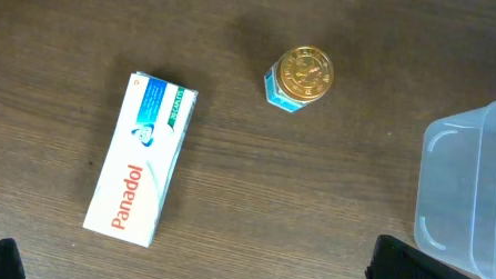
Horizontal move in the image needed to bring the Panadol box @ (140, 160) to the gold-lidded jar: right.
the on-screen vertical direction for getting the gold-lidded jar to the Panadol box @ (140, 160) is down
